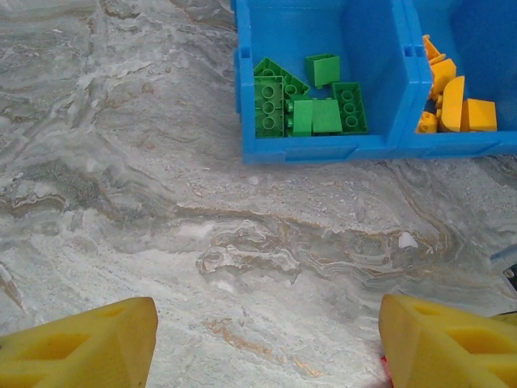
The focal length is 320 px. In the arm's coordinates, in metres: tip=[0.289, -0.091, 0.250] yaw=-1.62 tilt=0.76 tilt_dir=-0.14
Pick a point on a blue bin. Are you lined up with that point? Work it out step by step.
Blue bin: pixel (367, 31)
Where the gripper would land, going straight down: (246, 301)
Error right in the picture ≈ 0.124 m
Error up in the picture ≈ 0.273 m
Picture right, in the arm's axes = (cos(yaw), sin(yaw)) = (cos(-1.62), sin(-1.62)) = (-0.049, -0.999)
Picture up, in the arm's axes = (-sin(yaw), cos(yaw)) = (0.999, -0.049)
Move = error right · picture right + error up · picture up = 0.124 · (-0.049, -0.999) + 0.273 · (0.999, -0.049) = (0.267, -0.137) m
Goal = tip + move = (0.289, -0.091) + (0.267, -0.137) = (0.556, -0.228) m
Length of the move = √(0.267² + (-0.137)²) = 0.300 m
Lined up (within 0.02 m)? 0.300 ≥ 0.02, so no
